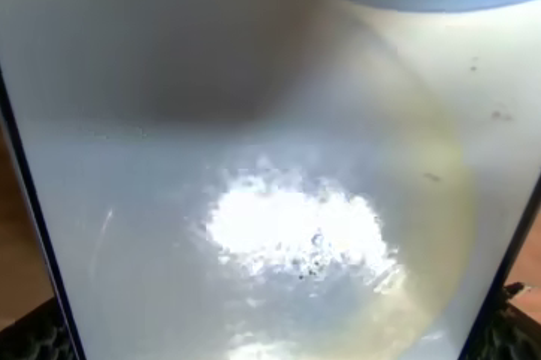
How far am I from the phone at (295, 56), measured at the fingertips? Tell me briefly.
Right now, the phone at (295, 56) is 0.058 meters from the gripper tips.
